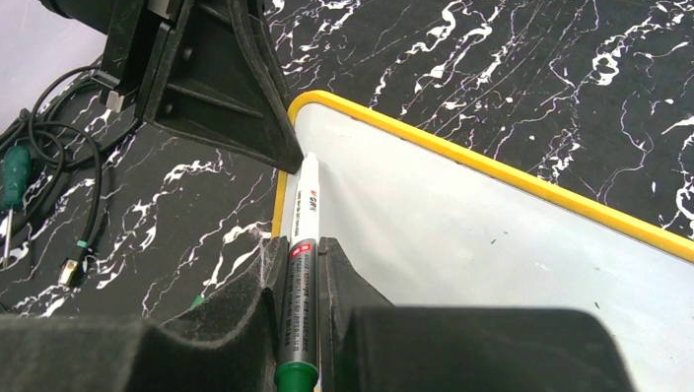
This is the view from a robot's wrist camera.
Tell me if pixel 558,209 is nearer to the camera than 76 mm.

No

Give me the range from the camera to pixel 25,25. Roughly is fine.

516 mm

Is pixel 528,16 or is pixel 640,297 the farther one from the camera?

Pixel 528,16

